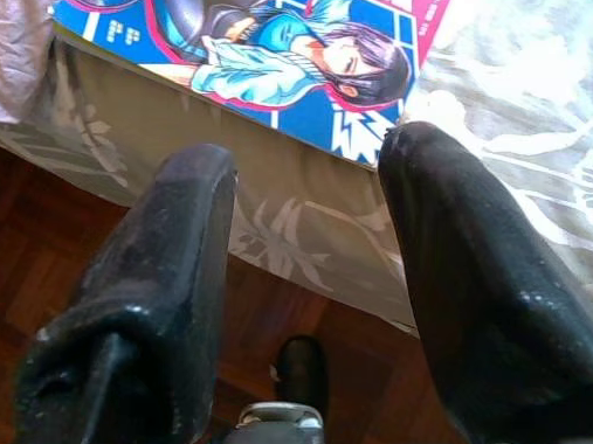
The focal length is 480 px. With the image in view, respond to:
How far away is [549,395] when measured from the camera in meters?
0.07

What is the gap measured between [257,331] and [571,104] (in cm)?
54.7

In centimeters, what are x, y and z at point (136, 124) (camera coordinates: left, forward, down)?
(10.7, 30.9, -6.5)

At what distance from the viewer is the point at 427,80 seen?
28.2 cm

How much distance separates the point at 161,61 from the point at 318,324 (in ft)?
1.69

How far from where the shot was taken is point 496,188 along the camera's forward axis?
2.69 inches

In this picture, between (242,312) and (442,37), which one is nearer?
(442,37)

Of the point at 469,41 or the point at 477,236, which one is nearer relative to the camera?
the point at 477,236

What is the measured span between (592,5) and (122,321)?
346 millimetres

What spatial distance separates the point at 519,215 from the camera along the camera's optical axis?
6.5cm

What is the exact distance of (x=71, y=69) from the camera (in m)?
0.30

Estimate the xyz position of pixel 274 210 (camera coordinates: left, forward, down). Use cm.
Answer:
(1.5, 31.3, -0.8)

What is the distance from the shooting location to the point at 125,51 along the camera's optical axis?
0.27 meters

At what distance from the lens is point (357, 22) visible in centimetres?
27.8

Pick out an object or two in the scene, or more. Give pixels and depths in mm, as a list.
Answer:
- comic book (271, 27): 280 mm

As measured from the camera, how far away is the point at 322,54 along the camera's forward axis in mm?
277

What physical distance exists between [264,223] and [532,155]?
0.18m

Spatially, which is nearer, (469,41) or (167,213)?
(167,213)
